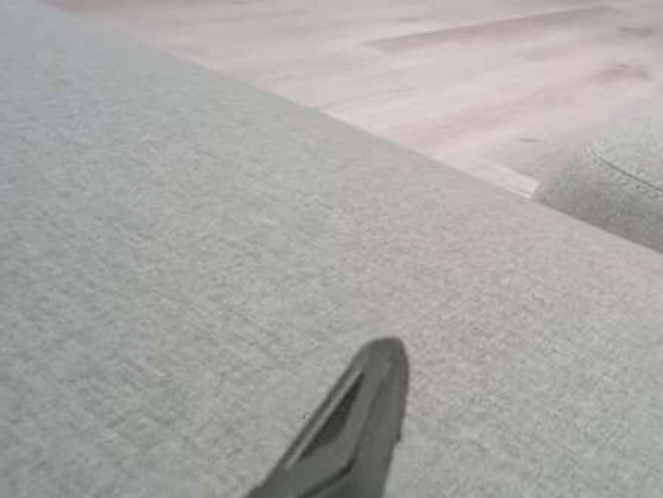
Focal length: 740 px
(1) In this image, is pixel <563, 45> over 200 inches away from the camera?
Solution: No.
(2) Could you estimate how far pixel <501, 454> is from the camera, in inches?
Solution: 5.4 inches.
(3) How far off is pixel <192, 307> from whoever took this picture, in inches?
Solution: 7.1 inches.
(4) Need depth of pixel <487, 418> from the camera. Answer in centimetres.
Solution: 14.7 centimetres.
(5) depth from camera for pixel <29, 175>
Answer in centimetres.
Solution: 24.0 centimetres.
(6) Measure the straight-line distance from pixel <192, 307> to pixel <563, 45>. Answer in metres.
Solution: 1.951 metres.
